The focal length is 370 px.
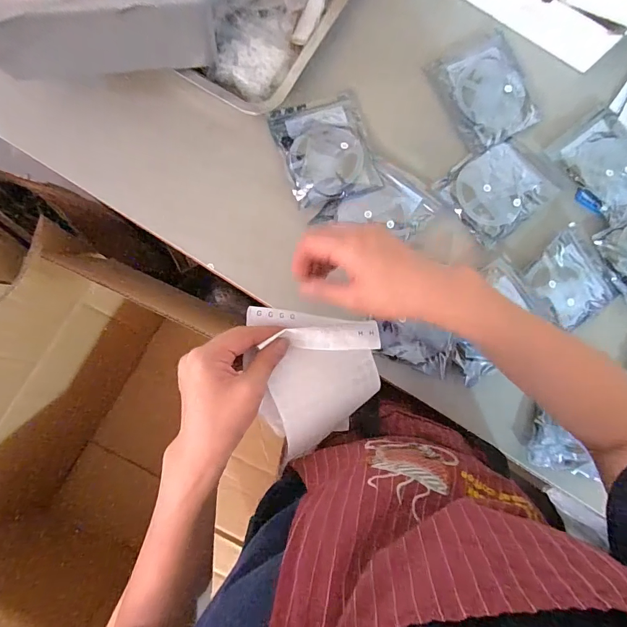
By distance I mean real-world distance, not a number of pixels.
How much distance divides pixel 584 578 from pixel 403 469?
13.1cm

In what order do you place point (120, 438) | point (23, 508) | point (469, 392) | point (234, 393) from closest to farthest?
point (234, 393) → point (469, 392) → point (23, 508) → point (120, 438)

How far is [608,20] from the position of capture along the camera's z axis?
1.604ft

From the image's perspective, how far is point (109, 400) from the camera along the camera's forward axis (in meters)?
0.89

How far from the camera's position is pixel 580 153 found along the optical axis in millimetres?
541

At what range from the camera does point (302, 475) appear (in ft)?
1.18

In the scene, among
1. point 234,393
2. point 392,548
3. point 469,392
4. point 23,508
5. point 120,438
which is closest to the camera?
point 392,548

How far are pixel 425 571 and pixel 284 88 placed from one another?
0.51 meters

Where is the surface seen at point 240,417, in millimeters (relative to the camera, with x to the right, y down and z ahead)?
(-59, 84, 303)

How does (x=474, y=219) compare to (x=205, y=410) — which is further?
(x=474, y=219)

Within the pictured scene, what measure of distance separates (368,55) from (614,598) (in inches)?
24.81

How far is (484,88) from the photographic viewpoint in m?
0.54

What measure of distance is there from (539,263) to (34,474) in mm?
1006

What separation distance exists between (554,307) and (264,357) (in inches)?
16.19

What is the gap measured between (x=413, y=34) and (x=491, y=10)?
0.11m

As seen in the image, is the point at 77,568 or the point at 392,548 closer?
the point at 392,548

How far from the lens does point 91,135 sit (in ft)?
1.66

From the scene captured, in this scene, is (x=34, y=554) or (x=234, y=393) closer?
(x=234, y=393)

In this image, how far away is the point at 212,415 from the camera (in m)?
0.30

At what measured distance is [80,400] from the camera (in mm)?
845

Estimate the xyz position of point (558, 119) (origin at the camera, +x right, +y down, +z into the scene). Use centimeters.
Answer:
(35.9, -28.4, 54.9)

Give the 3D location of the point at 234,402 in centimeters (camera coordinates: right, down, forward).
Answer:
(-6.3, 7.1, 29.9)

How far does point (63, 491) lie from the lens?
81.1 centimetres
